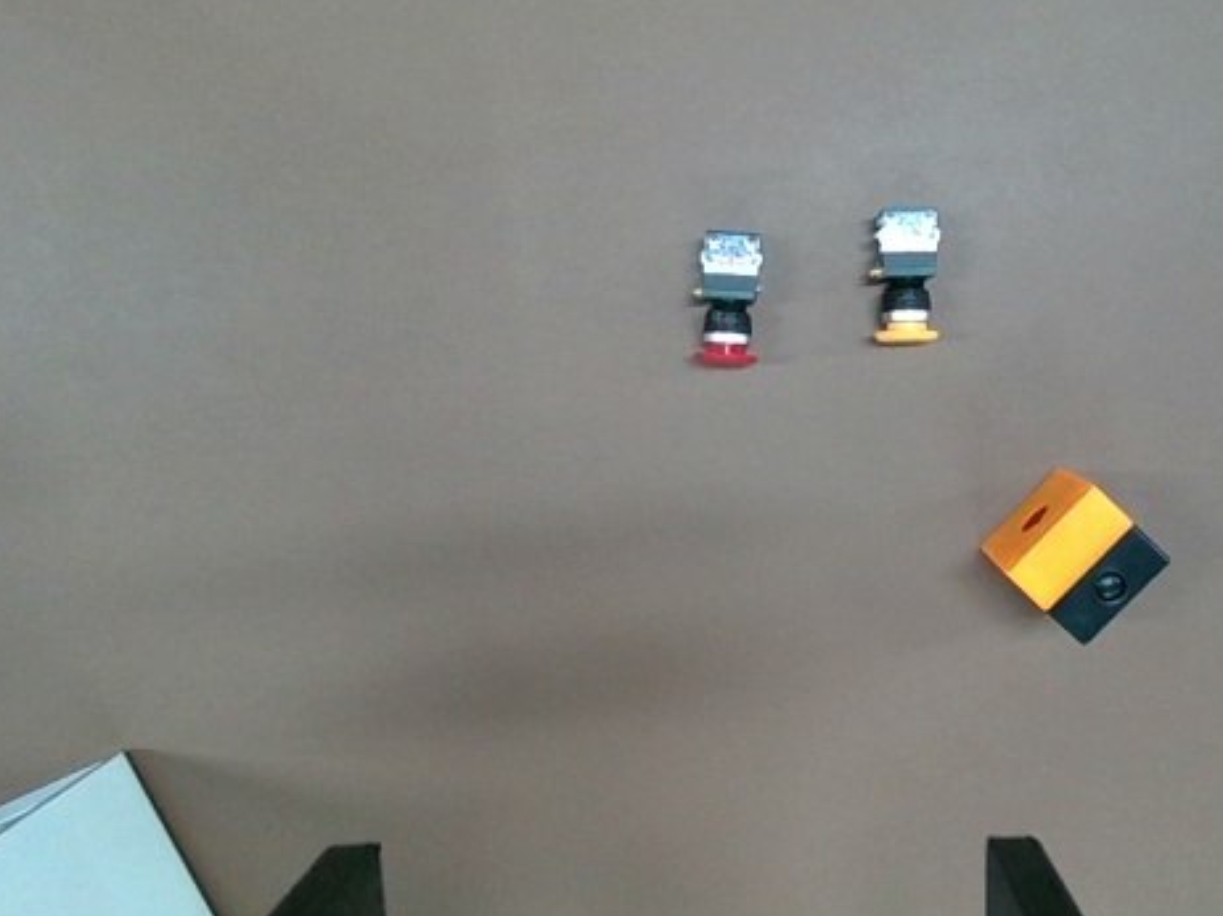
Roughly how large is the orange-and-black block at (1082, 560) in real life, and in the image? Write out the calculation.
True span ≈ 8.6 cm
Edges: (1025, 503), (1126, 604)
Span in the image = √((1126 − 1025)² + (604 − 503)²) = 143 px
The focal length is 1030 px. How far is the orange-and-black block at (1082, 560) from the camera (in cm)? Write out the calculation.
Depth = focal length × true span / span in the image = 1030 × 8.6 / 143 = 61.9 cm
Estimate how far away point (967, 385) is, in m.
0.65
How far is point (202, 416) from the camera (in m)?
0.65
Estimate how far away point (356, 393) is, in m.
0.65
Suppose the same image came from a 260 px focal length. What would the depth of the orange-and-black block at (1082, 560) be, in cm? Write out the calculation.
Depth = focal length × true span / span in the image = 260 × 8.6 / 143 = 15.6 cm
